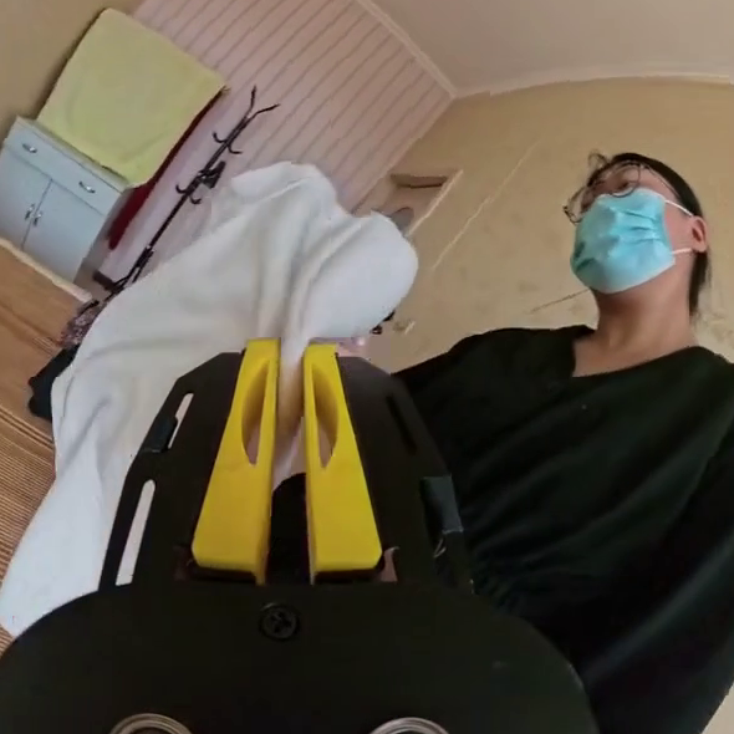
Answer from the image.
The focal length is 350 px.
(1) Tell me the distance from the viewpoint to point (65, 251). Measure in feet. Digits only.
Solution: 5.5
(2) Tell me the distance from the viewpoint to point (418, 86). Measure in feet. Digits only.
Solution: 8.6
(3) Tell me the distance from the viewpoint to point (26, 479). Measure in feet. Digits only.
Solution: 1.6
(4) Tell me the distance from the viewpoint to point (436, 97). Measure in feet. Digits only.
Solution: 9.0
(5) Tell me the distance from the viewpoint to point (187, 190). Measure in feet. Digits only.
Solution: 7.1
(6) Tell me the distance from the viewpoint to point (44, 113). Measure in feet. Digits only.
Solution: 4.3
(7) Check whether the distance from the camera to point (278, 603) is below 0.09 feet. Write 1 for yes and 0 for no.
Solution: 0
